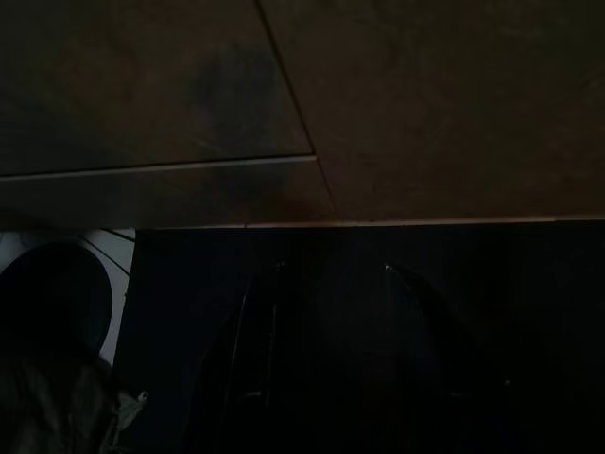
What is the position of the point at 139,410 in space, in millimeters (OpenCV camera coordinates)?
(-311, 365, 731)

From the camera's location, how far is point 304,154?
43.4 centimetres

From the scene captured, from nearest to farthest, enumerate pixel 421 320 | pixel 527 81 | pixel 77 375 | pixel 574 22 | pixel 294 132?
pixel 421 320 < pixel 574 22 < pixel 527 81 < pixel 294 132 < pixel 77 375

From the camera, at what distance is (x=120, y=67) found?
299mm

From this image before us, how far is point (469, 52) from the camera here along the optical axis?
271mm

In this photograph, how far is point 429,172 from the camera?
0.469 meters

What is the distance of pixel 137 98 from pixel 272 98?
0.121 metres

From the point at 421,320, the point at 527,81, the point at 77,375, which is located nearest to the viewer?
the point at 421,320

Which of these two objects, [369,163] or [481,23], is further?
[369,163]

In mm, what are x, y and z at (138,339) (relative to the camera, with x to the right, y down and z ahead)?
(-331, 240, 776)

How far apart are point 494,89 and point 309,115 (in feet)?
0.519

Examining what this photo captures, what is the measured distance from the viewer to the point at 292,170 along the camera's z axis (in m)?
0.472

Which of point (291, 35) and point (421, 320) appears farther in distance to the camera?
point (291, 35)

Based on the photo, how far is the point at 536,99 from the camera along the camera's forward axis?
1.054ft

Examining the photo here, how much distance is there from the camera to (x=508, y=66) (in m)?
0.283

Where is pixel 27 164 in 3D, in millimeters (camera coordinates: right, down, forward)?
(-343, -72, 479)

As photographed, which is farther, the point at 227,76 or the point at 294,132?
the point at 294,132

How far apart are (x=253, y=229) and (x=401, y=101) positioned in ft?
1.629

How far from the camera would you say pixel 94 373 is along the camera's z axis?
739 mm

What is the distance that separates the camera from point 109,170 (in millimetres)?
491

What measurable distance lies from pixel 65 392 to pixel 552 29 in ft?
2.757

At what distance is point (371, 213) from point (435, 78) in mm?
359

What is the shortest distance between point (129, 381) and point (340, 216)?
530 millimetres
